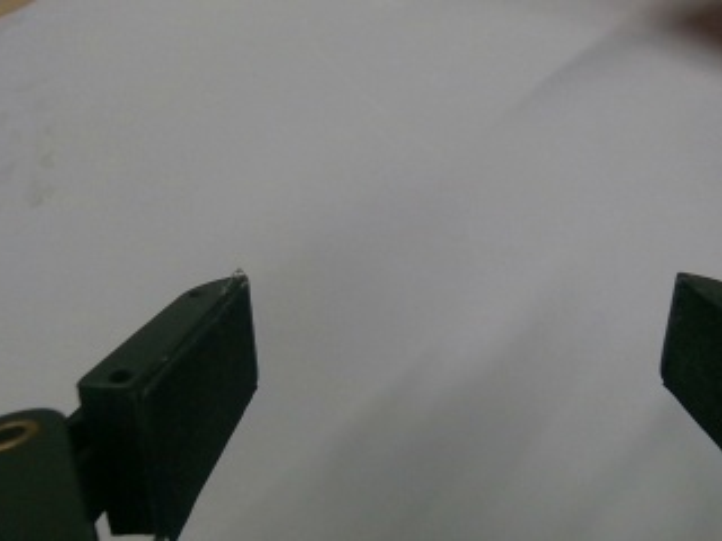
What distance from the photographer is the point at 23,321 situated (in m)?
0.184

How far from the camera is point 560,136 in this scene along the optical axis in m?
0.179

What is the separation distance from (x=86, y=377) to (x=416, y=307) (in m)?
0.101

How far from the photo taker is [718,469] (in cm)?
11.1

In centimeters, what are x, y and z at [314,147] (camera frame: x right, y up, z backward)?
(-1.8, 5.1, -20.3)

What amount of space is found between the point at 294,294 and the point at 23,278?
10.9cm

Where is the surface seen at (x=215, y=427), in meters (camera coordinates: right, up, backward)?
(-0.024, -0.026, -0.084)

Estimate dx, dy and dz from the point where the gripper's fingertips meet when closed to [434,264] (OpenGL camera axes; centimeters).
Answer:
(0.4, 0.8, -4.9)

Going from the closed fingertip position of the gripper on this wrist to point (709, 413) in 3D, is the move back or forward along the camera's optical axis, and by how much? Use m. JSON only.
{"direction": "back", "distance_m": 0.030}

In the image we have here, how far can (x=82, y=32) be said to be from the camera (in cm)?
29.4

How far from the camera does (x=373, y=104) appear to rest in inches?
8.28

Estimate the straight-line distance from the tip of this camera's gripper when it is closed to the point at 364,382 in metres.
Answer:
0.046

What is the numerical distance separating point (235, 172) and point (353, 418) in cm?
11.6

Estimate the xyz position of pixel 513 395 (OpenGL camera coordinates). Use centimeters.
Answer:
(4.2, -3.5, -13.2)

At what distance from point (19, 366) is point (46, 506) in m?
0.146

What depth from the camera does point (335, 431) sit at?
0.452 ft

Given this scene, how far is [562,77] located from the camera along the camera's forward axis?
196 mm

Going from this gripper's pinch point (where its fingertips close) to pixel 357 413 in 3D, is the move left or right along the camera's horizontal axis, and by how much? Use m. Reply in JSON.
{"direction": "left", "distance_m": 0.022}

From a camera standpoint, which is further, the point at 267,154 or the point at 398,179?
the point at 267,154

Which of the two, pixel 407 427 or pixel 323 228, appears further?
pixel 323 228

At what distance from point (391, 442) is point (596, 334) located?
0.217 ft

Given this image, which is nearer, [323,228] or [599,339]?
[599,339]

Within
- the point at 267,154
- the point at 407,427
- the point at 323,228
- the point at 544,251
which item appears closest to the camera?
the point at 407,427

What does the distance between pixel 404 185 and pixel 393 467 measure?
9.9 centimetres

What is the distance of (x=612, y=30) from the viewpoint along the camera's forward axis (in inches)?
8.12

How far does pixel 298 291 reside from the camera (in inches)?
6.53

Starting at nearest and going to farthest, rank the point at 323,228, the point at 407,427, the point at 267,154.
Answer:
the point at 407,427
the point at 323,228
the point at 267,154
